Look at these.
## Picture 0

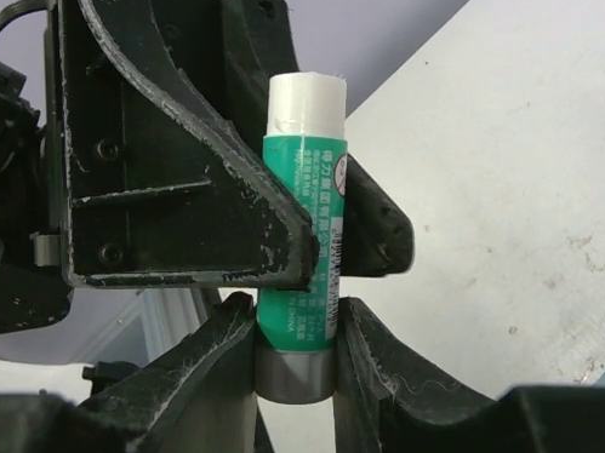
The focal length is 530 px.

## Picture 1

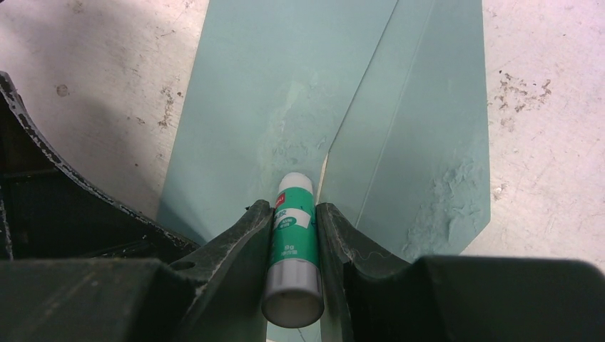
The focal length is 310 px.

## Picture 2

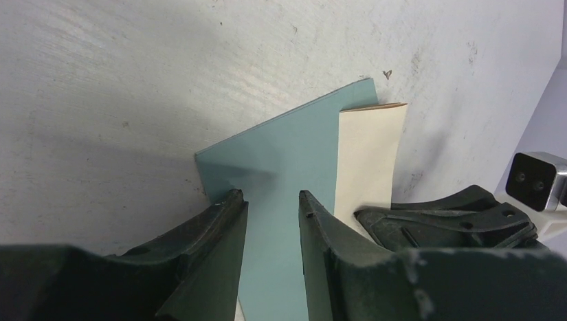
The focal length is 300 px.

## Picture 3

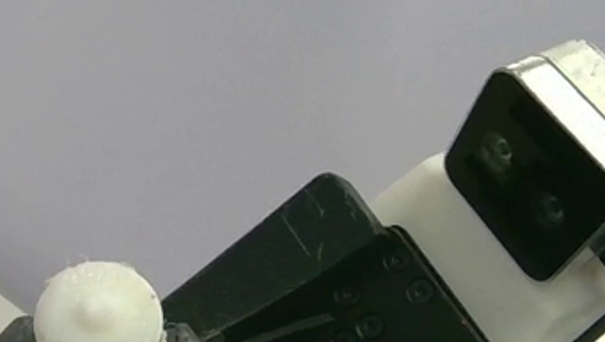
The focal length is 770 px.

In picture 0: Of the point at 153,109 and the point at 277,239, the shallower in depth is the point at 277,239.
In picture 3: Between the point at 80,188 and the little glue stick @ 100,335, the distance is 0.781 meters.
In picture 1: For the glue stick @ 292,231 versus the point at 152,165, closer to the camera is the glue stick @ 292,231.
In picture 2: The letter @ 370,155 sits 0.212 meters from the camera.
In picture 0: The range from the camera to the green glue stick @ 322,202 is 0.115 meters.
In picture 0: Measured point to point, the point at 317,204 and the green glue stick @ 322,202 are 0.001 meters apart.
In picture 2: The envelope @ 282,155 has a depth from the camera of 0.164 meters.
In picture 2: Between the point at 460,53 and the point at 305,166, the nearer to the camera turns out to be the point at 305,166.
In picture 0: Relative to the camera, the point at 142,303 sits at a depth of 0.757 meters.
